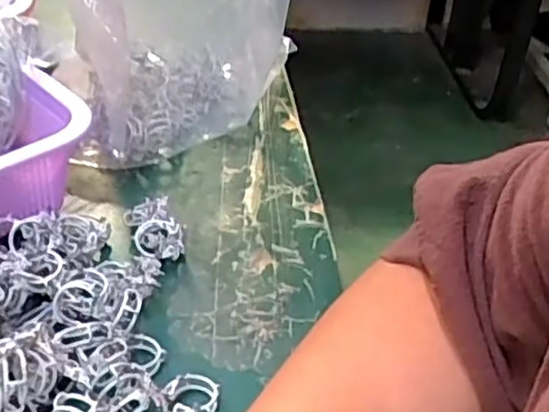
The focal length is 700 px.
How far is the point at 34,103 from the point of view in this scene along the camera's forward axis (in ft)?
1.528

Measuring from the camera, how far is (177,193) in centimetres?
48.9

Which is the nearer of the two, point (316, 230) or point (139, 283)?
point (139, 283)

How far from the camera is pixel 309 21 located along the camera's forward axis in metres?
2.429

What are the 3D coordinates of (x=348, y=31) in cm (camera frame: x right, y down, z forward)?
(27.9, -65.7, 266.7)

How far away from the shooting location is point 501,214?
0.297 meters

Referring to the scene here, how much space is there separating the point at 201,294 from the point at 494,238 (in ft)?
0.611

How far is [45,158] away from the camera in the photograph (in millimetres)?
413

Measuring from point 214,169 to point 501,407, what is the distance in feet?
0.931

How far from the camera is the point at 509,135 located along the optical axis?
2.197 metres

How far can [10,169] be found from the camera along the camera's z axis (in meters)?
0.401

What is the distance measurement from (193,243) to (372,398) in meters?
0.205

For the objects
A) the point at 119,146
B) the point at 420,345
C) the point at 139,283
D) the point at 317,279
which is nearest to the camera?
the point at 420,345

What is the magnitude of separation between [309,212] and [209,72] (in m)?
0.157

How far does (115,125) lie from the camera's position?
49.5 centimetres

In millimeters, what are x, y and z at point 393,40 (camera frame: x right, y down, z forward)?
(433, -603, 2580)

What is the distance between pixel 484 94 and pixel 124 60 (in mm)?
2004

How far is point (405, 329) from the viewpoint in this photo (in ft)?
1.014

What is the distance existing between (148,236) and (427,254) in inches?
7.65

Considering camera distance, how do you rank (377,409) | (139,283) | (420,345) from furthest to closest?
(139,283) > (420,345) > (377,409)

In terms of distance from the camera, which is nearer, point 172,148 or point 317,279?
point 317,279

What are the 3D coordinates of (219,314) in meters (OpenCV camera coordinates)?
(-0.032, 0.062, 0.402)

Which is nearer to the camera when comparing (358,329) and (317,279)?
(358,329)
